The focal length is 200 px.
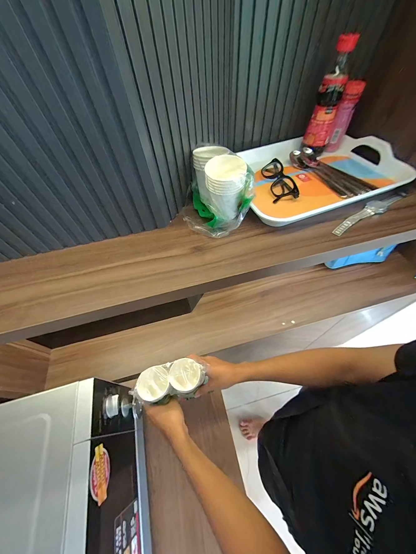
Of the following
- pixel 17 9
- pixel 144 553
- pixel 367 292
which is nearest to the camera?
pixel 17 9

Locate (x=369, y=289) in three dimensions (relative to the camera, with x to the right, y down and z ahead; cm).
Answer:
(62.6, 4.8, 76.5)

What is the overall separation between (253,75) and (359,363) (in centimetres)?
58.5

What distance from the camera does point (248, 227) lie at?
0.394 meters

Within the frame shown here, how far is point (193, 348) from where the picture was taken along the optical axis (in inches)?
26.57

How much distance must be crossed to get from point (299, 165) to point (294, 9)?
0.808 feet

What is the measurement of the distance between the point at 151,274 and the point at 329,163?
53.6cm

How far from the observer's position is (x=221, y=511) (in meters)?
0.316

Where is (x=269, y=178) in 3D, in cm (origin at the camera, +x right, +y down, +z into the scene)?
(14.5, -23.3, 46.8)

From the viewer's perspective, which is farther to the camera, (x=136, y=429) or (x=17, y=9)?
(x=136, y=429)

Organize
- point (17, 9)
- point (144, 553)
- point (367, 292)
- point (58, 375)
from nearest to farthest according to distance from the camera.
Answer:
1. point (17, 9)
2. point (144, 553)
3. point (58, 375)
4. point (367, 292)

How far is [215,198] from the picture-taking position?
13.73 inches

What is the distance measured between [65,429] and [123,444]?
145mm

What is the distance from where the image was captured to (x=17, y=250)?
0.496 meters

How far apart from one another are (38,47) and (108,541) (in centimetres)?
82.6

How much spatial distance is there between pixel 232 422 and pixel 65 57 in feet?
4.977

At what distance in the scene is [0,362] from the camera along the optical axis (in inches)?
20.05

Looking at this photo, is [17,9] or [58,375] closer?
[17,9]

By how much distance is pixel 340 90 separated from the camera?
1.412 feet

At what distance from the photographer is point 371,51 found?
1.295 ft

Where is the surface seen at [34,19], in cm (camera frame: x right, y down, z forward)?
(-29.1, -43.2, 33.1)

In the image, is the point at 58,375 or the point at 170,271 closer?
the point at 170,271

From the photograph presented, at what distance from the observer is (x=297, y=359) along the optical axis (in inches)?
16.70
